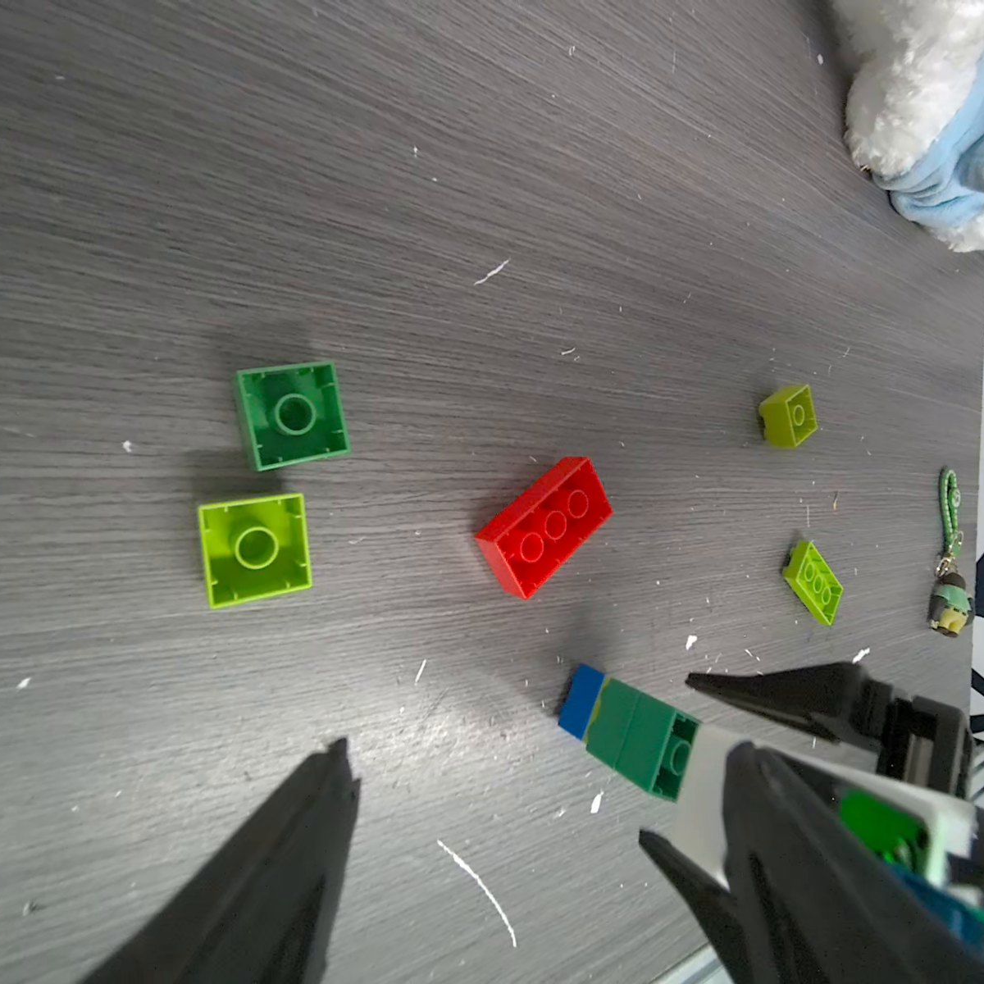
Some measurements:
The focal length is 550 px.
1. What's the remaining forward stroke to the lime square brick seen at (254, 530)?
about 9.3 centimeters
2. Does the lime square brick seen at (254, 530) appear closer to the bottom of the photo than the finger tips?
no
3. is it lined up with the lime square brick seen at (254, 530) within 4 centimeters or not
no
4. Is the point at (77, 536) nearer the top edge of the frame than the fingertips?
yes
